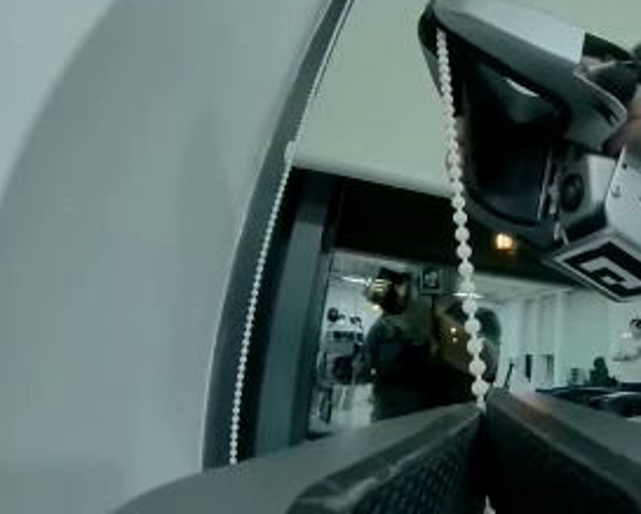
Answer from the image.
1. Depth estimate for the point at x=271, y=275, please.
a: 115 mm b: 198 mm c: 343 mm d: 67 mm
c
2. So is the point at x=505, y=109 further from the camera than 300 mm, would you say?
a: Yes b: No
b
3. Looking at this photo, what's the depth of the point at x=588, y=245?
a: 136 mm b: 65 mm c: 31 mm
a
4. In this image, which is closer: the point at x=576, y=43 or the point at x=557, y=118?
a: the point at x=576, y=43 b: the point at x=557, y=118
a
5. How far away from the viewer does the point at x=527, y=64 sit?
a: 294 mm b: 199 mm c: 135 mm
c
